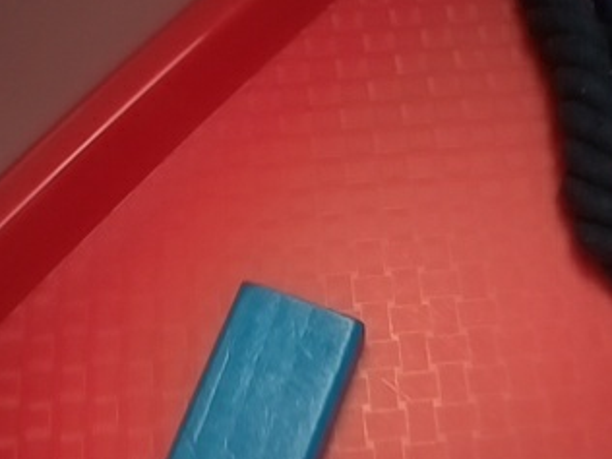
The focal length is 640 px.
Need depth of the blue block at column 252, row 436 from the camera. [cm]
13.4
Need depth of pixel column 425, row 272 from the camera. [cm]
15.9
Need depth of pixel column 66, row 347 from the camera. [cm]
16.0
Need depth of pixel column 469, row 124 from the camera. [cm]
17.4
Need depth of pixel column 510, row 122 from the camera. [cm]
17.4
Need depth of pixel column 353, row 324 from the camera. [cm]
14.1
